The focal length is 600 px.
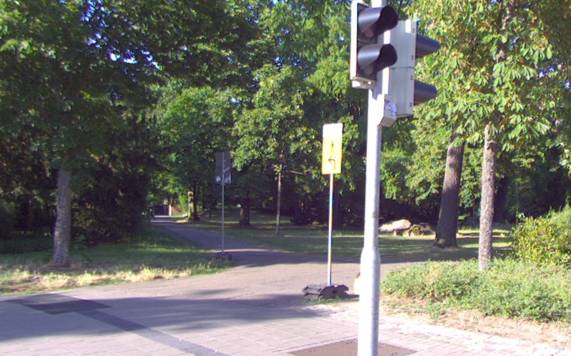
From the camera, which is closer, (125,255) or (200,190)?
(125,255)

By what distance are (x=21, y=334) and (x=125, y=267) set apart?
281 inches

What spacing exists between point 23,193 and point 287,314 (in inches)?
527

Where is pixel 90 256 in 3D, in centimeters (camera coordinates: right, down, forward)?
(-520, 202, 1617)

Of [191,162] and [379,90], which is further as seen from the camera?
[191,162]

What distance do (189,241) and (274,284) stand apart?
13.6 meters

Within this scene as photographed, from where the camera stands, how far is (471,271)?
396 inches

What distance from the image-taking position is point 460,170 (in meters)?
21.7

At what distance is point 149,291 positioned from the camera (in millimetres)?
10398

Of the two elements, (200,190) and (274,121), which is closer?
(274,121)

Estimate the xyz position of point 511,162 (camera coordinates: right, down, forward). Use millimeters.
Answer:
(13314, -878, 34534)

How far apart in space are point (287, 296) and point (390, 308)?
6.47ft

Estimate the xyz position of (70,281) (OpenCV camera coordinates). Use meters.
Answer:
(-4.26, 1.99, 12.02)

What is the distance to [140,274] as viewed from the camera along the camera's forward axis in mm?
13042

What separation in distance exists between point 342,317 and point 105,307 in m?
3.42

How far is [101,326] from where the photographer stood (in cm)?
742

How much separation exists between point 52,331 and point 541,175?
64.6 m

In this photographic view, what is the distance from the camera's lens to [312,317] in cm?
821

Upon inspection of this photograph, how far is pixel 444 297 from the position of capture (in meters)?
9.10

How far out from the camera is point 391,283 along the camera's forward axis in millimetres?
9870

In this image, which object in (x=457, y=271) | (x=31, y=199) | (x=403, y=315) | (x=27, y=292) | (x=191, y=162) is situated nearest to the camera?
(x=403, y=315)

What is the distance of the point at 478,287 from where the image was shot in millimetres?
8633

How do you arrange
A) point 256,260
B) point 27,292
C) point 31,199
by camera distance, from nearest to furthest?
point 27,292, point 256,260, point 31,199
